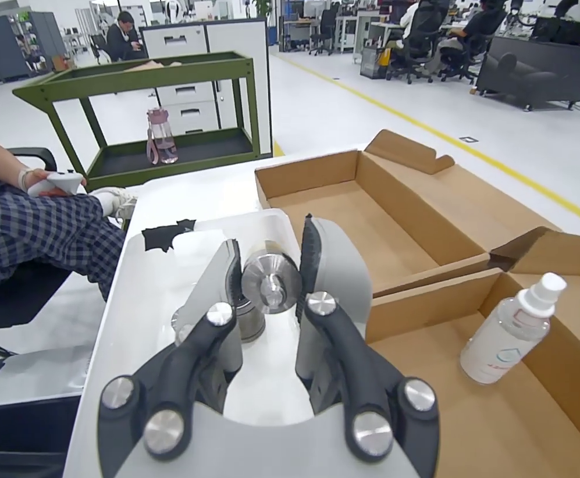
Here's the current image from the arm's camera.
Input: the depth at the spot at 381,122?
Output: 103.8 inches
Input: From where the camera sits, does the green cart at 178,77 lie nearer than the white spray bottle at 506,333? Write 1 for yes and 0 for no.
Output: 0
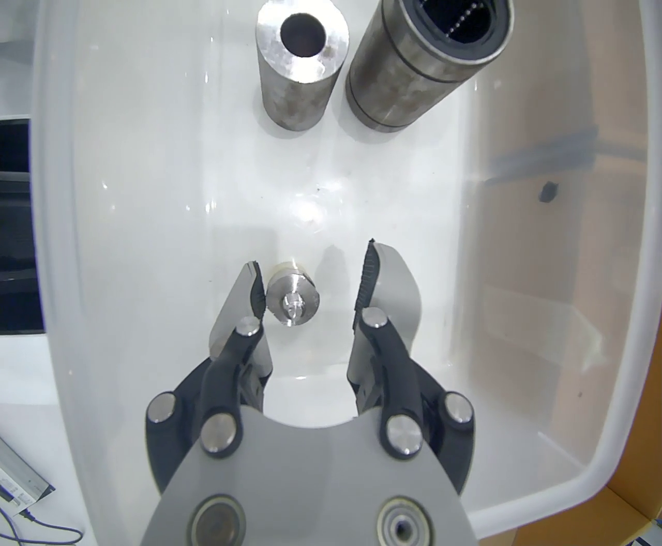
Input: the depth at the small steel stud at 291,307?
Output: 4.4 inches
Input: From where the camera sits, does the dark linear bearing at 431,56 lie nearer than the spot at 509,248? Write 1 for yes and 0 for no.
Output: 1
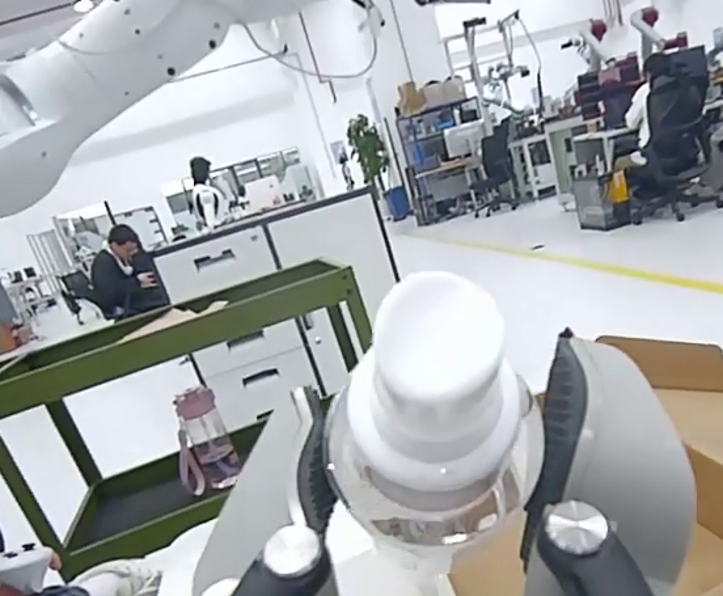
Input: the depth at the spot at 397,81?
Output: 248.1 inches
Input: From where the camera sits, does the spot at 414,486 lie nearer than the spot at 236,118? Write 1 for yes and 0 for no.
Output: 1
